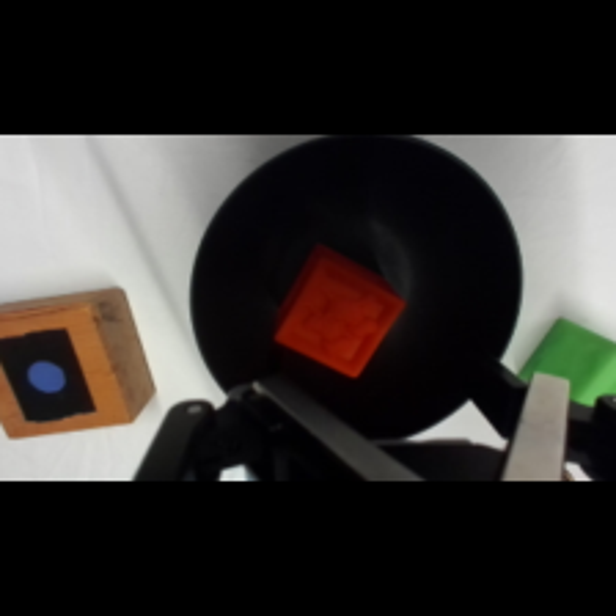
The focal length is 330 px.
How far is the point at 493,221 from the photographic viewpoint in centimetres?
16.7

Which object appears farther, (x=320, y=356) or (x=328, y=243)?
(x=328, y=243)

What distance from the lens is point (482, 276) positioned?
0.622ft

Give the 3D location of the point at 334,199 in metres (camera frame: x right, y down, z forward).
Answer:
(0.016, -0.071, 0.209)

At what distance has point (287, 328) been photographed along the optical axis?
0.614 feet

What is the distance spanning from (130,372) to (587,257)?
1.064 feet

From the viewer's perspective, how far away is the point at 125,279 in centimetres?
23.1

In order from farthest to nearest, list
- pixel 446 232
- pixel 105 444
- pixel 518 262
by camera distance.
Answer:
pixel 105 444 → pixel 446 232 → pixel 518 262

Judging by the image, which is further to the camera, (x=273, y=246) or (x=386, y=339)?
(x=386, y=339)

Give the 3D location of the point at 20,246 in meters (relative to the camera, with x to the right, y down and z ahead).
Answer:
(-0.194, -0.045, 0.223)

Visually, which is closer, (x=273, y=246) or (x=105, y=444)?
(x=273, y=246)

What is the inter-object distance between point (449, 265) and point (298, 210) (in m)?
0.101

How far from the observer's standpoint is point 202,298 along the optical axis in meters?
0.176

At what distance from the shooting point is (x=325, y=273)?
0.179 meters

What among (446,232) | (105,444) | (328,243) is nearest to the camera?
(446,232)

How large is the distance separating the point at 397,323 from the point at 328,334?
7.1 cm

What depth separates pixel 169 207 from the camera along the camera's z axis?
217 mm

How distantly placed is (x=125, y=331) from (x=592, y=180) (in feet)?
1.063

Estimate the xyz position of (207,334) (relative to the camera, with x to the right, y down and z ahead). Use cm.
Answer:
(-5.6, 1.2, 18.2)

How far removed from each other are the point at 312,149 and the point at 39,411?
23.7 centimetres

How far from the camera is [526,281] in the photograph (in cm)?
23.4

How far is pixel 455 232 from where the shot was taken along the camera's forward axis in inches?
7.60

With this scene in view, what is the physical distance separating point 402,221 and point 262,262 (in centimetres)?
9.4
